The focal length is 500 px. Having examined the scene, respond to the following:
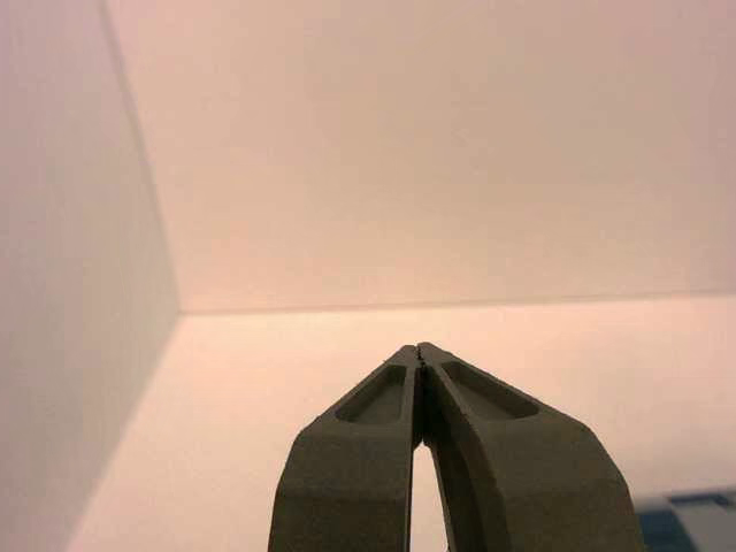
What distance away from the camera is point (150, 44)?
0.52m

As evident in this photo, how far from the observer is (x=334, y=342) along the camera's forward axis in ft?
2.13

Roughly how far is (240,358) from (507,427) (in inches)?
22.75

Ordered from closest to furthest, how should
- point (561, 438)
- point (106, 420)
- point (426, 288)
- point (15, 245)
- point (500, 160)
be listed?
1. point (561, 438)
2. point (15, 245)
3. point (106, 420)
4. point (500, 160)
5. point (426, 288)

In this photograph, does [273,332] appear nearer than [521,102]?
No

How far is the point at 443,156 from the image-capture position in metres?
0.60

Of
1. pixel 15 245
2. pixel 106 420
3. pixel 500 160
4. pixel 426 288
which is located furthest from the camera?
pixel 426 288

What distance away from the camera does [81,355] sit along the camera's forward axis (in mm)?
465

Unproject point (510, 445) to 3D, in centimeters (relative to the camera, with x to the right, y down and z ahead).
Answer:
(2.3, 2.7, 7.8)

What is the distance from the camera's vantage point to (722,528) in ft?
1.17

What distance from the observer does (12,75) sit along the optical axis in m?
0.39

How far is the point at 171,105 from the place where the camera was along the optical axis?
55.6 centimetres

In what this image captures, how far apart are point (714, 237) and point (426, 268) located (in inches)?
16.04

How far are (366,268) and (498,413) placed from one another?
1.913ft

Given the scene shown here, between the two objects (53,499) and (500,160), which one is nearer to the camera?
(53,499)

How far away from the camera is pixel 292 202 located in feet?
2.04

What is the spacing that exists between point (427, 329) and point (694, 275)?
0.40 m

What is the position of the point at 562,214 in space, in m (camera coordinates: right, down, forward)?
(0.256, -0.081, 0.645)

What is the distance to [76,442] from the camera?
453 mm

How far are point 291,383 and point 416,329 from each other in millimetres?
183

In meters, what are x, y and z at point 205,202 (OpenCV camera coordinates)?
(-0.198, -0.089, 0.615)

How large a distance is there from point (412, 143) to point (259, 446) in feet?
1.25

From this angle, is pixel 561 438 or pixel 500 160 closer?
pixel 561 438
